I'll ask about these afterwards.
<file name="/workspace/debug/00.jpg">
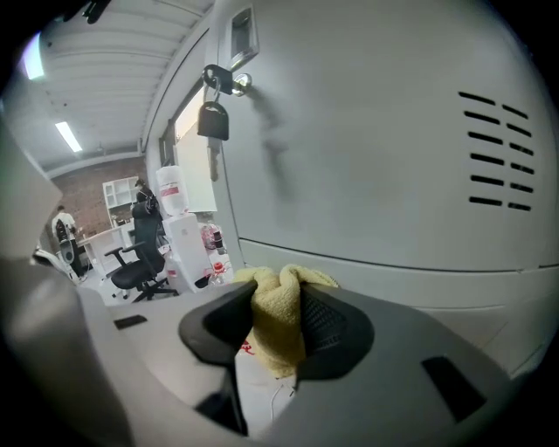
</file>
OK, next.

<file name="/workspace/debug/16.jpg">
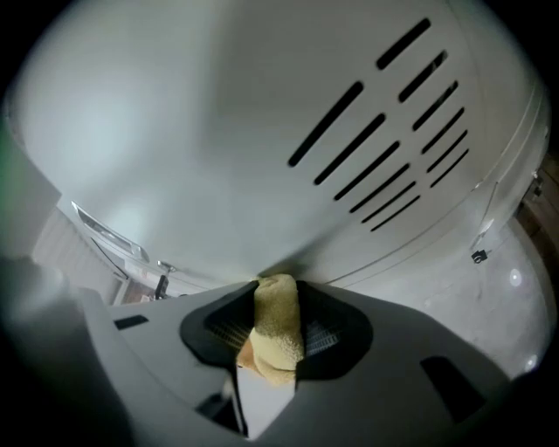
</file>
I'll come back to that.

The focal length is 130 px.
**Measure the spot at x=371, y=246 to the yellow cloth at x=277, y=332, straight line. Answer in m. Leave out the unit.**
0.091

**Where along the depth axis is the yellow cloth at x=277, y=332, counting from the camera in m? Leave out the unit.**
0.080

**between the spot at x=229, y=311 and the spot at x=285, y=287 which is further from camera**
spot at x=285, y=287

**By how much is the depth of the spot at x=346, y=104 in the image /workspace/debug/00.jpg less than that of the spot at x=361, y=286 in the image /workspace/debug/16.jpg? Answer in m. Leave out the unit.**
0.073

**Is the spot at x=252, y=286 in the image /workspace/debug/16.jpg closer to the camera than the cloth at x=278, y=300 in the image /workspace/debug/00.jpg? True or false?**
False.

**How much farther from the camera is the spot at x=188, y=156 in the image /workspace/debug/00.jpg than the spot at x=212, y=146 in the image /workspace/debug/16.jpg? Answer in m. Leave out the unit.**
1.674

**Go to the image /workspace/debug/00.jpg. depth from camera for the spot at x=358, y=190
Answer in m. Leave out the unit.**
0.066

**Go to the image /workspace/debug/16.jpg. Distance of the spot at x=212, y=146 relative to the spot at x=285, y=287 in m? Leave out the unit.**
0.101

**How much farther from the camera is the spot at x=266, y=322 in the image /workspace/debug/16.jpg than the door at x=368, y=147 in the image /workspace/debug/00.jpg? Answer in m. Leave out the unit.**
0.026

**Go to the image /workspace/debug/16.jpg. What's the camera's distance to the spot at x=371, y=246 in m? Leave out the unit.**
0.072

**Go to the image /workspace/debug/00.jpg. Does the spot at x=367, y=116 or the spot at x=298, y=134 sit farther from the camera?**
spot at x=298, y=134

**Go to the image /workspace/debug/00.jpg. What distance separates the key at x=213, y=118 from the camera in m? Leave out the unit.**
0.068

